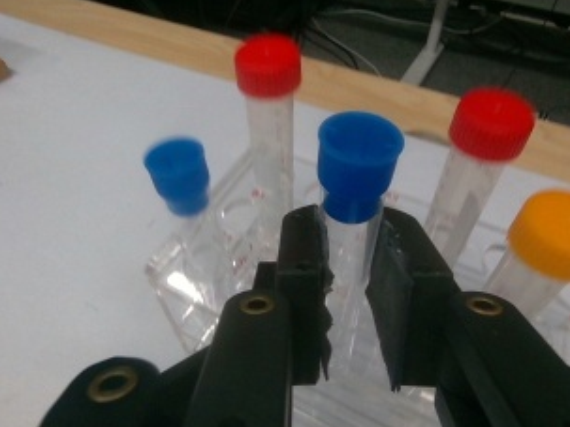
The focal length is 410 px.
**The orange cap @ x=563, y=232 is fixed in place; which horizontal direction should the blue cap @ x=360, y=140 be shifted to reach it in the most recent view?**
right

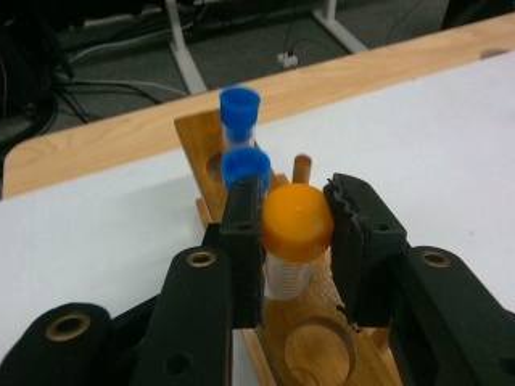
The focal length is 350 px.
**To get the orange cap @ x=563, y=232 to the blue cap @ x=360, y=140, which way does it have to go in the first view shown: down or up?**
up

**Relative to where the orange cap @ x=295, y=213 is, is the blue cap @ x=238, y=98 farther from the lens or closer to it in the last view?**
farther

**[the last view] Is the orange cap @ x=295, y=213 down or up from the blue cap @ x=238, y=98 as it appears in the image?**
down

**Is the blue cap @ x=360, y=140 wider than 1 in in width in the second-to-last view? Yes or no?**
no

